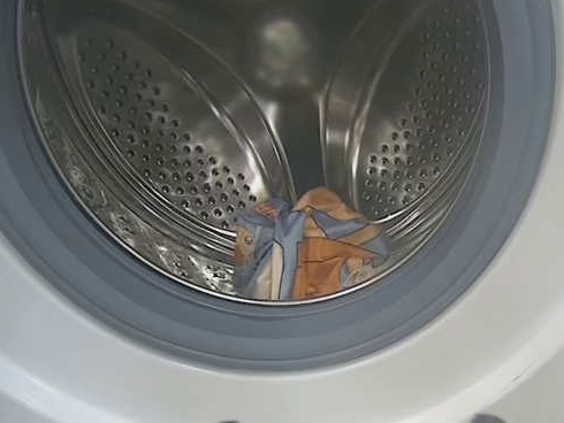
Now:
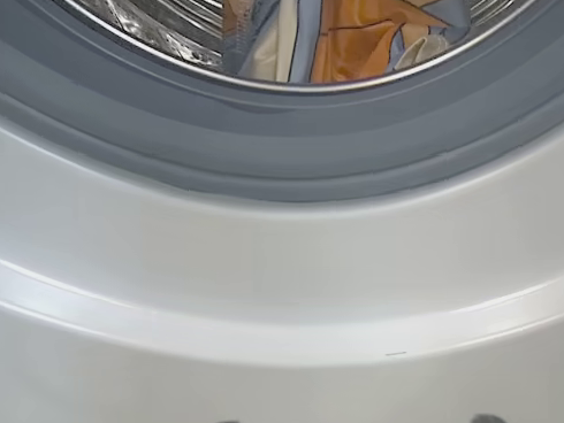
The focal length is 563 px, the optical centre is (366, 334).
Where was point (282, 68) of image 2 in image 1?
[274, 289]
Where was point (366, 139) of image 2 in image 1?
[325, 333]
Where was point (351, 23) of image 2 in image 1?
[315, 259]
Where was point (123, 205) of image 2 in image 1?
[188, 376]
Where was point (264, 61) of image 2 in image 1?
[262, 284]
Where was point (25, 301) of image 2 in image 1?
out of view
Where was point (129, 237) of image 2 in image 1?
[189, 394]
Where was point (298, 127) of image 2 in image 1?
[288, 329]
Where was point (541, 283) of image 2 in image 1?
[436, 404]
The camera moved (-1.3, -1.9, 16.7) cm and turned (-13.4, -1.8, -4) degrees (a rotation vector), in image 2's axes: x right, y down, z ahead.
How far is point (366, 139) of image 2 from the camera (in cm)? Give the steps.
Match in image 1: (325, 333)
Lens distortion: small
With the camera's turn undone = (325, 333) rotated by (13.4, 1.8, 4) degrees = (347, 197)
Shift in y = 197 - 139 = 58 px
Pixels from centre = 197 - 334 = -137 px
Depth = (focal length × move down - pixels from centre × move ahead) / shift = (563 × (-1.9) - (-137) × 16.7) / 58 = (-1069.7 - (-2287.9)) / 58 = 1218.2 / 58 = 21.0 cm
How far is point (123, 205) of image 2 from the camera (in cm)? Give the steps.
Match in image 1: (188, 376)
Lens distortion: small
With the camera's turn undone = (188, 376) rotated by (13.4, 1.8, 4) degrees = (207, 232)
Shift in x = 207 - 123 = 84 px
Pixels from centre = 207 - 366 = -159 px
Depth = (focal length × move right - pixels from centre × move ahead) / shift = (563 × (-1.3) - (-159) × 16.7) / 84 = (-731.9 - (-2655.3)) / 84 = 1923.4 / 84 = 22.9 cm
